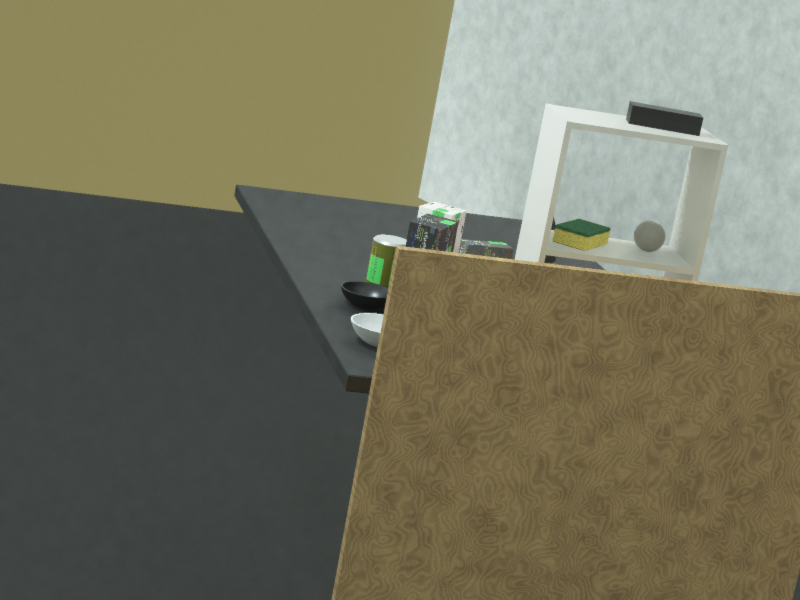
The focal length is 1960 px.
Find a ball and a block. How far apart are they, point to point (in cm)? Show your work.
Ball: at (649, 235), depth ~ 346.2 cm
Block: at (664, 118), depth ~ 340.3 cm
Gap in the image plane ~ 20.3 cm
Depth gap = 346.2 - 340.3 = 5.9 cm
Total distance = sqrt(gap in the image plane**2 + depth gap**2) = sqrt(20.3**2 + 5.9**2) = 21.1 cm
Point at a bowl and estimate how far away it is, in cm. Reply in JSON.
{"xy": [365, 294], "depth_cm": 373.8}
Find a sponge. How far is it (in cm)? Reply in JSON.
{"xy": [581, 234], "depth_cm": 340.6}
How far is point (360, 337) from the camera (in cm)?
346.0
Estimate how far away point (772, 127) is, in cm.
713.7
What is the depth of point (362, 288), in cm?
374.1
